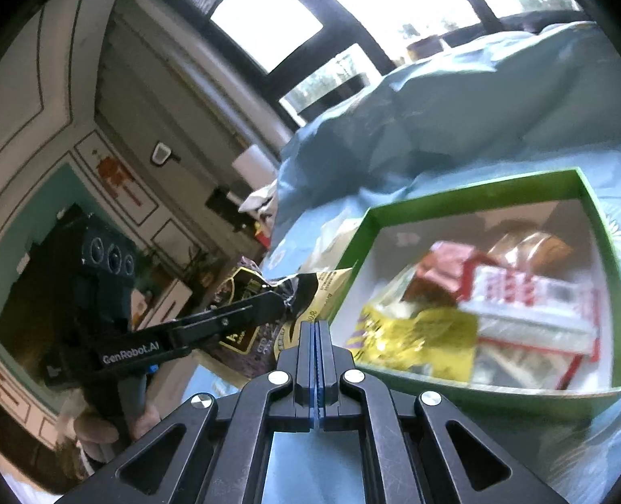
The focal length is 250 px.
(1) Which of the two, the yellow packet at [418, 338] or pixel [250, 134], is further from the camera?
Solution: pixel [250, 134]
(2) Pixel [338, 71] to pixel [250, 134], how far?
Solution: 580 mm
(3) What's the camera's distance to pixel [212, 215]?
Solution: 1987 mm
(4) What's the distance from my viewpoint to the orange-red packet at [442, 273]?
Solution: 172 mm
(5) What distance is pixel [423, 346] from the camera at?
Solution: 152 mm
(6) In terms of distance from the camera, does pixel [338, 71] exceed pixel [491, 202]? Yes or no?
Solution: yes
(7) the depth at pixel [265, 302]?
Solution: 146 mm
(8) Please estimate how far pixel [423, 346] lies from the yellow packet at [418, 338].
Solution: 11 mm
